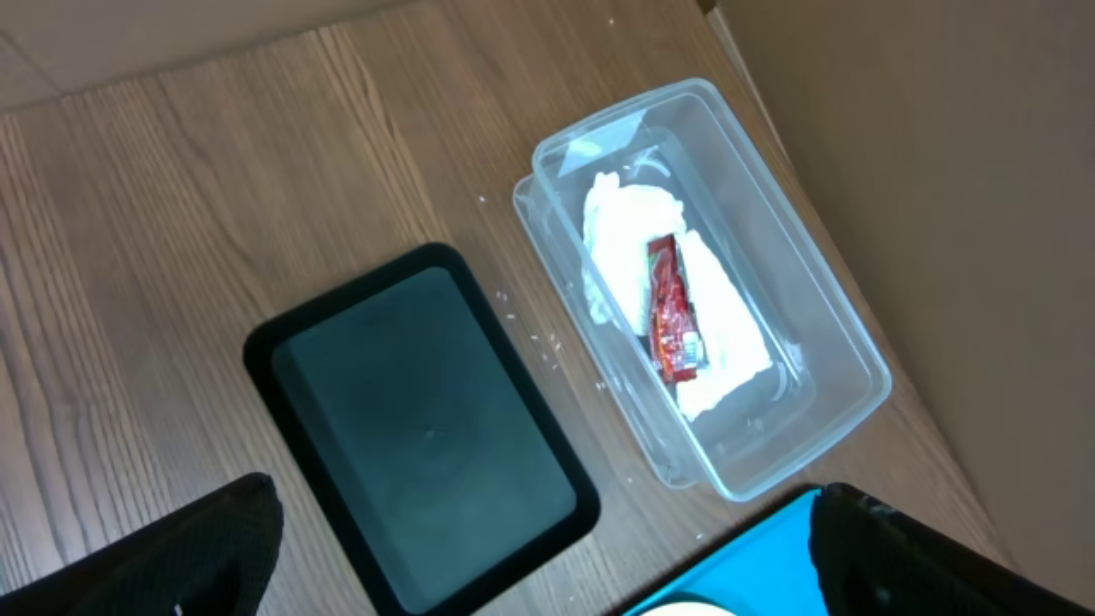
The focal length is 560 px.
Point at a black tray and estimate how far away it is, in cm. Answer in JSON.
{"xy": [420, 454], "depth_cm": 46.0}
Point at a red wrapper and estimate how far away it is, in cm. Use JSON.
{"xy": [671, 308], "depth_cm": 50.1}
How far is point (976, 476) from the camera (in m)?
0.563
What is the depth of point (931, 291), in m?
0.522
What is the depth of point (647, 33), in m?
0.604
